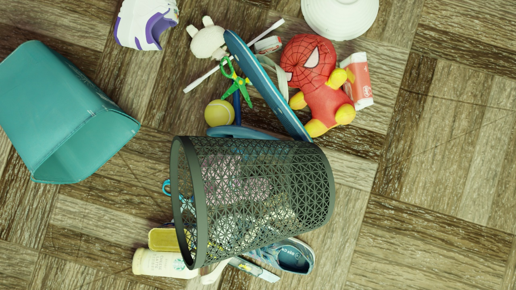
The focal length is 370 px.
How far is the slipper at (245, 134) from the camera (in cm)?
76.5
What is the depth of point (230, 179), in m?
0.745
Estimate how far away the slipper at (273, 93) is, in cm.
73.8
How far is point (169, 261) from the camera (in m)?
0.762
